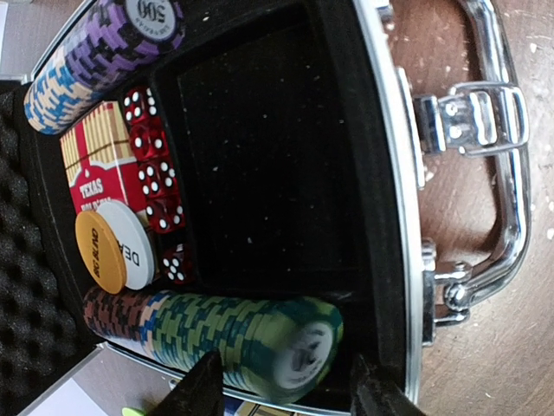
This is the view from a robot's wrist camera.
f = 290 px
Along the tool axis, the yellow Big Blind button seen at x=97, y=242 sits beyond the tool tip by five centimetres.
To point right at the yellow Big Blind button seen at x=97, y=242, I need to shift ten centimetres left and two centimetres up.
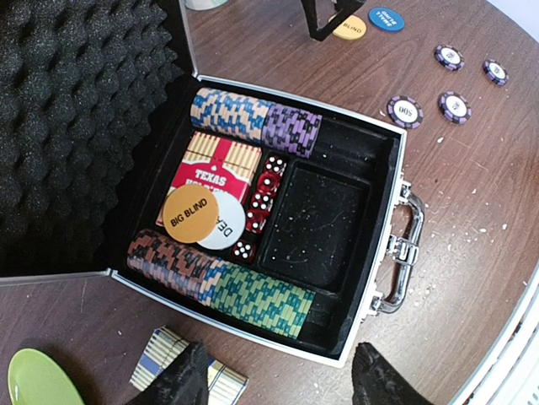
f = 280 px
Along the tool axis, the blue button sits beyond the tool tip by thirty-one centimetres.
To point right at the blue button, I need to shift fourteen centimetres right and nineteen centimetres up.
